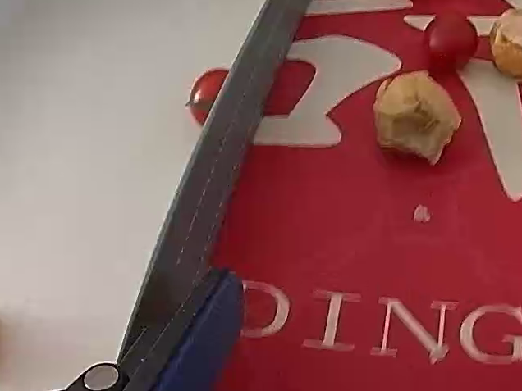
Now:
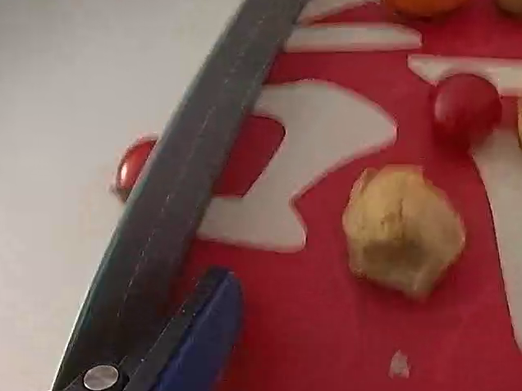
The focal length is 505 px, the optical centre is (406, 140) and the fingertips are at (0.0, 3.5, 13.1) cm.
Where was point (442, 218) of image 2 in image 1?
[446, 106]
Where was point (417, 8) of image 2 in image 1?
out of view
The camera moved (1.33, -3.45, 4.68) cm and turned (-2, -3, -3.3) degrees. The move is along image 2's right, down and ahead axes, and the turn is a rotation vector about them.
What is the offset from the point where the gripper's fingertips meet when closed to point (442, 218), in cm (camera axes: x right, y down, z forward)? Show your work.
Same point in image 1: (446, 106)
Lens distortion: small
With the camera's turn undone = (446, 106) rotated by (2, 3, 3.3) degrees = (475, 91)
Shift in y = 91 - 218 = -127 px
Pixels from centre = 91 - 140 = -49 px
Depth = (focal length * move down - pixels from centre * move ahead) / shift = (505 * (-3.45) - (-49) * 4.68) / (-127) = (-1742.25 - (-229.32)) / (-127) = -1512.93 / (-127) = 11.9 cm
Right of the camera = (x - centre x) * depth / focal length = (442 - 406) * 11.9 / 505 = 0.8 cm
Down from the camera = (y - centre y) * depth / focal length = (218 - 140) * 11.9 / 505 = 1.8 cm
Offset = (right, down, depth) - fingertips = (0.8, 1.8, 11.9) - (0.0, 3.5, 13.1) = (0.8, -1.7, -1.2) cm
Would the fingertips close on that exact spot? no
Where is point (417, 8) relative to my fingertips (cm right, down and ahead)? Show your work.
Same point in image 1: out of view, so can't triangulate
Estimated depth ≈ 17.2 cm
Right of the camera = (x - centre x) * depth / focal length = (417 - 406) * 17.2 / 505 = 0.4 cm
Down from the camera = (y - centre y) * depth / focal length = (8 - 140) * 17.2 / 505 = -4.5 cm
Offset = (right, down, depth) - fingertips = (0.4, -4.5, 17.2) - (0.0, 3.5, 13.1) = (0.4, -8.0, 4.1) cm
Would the fingertips close on that exact spot? no
